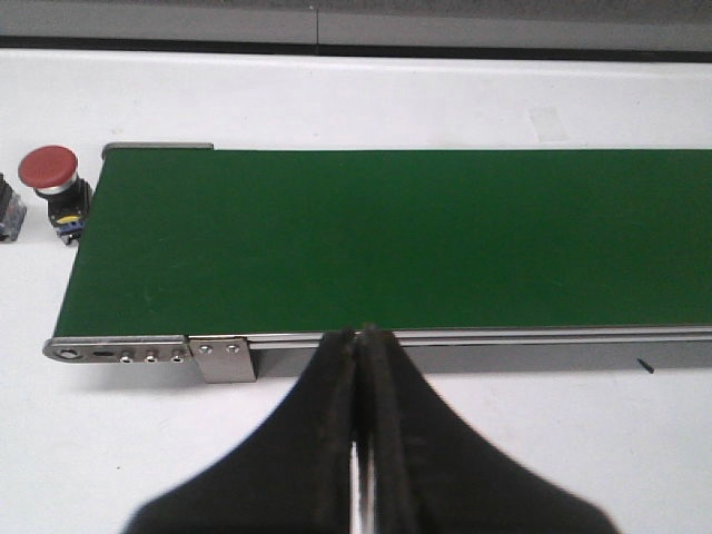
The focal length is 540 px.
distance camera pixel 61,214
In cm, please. 39.9 centimetres.
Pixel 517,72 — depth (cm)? 57.8 centimetres.
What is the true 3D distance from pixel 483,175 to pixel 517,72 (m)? 0.232 metres.
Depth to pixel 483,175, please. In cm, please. 40.1 centimetres.
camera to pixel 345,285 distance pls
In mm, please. 343 millimetres.
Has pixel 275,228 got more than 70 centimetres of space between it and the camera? No.
